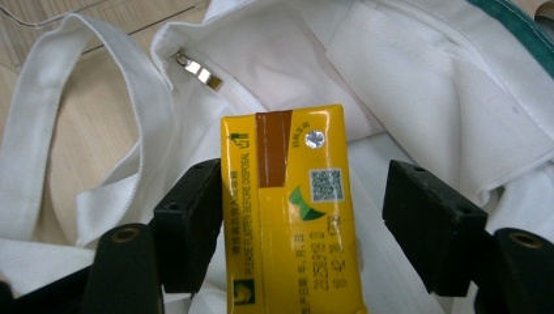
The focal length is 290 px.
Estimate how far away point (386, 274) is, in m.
0.184
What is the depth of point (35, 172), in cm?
18.9
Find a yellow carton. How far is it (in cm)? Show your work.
Position in the image: (292, 216)
Opposite edges: (224, 215), (352, 209)
Size in pixels = sqrt((352 - 224)**2 + (215 - 209)**2) = 128 px
Actual size ~ 4.1 cm
Depth = focal length * actual size / size in pixels = 290 * 4.1 / 128 = 9.3 cm
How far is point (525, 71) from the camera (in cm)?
15.7
